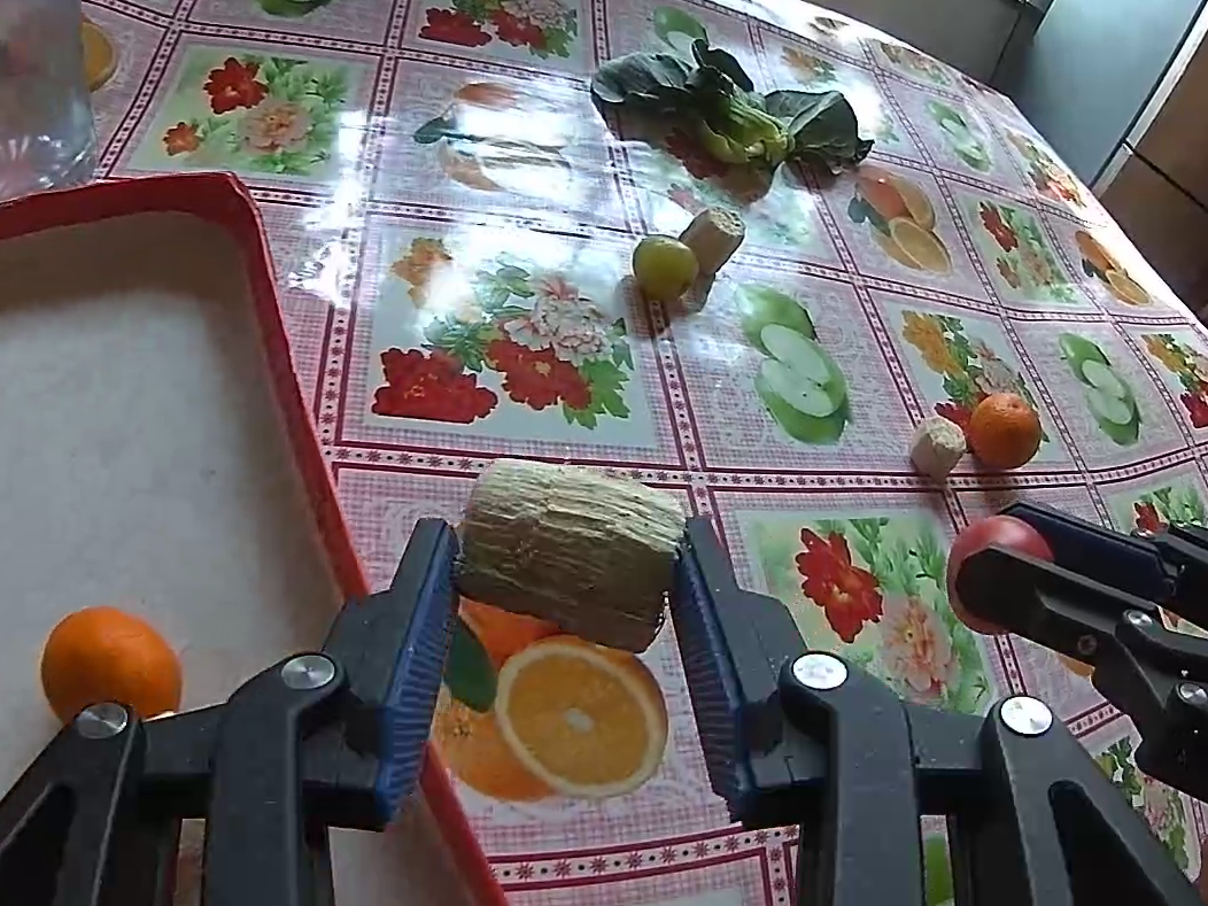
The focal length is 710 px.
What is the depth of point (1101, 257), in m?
0.461
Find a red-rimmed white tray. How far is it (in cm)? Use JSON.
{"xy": [24, 412], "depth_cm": 17.7}
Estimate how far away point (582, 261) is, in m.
0.297
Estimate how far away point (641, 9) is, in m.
0.433
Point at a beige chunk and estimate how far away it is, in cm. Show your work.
Position in the image: (573, 547)
Opposite edges: (549, 619), (586, 471)
Size in the image = sqrt((586 - 549)^2 + (619 - 471)^2) = 153 px
True size ≈ 2.6 cm
Depth = focal length * true size / size in the image = 710 * 2.6 / 153 = 12.1 cm
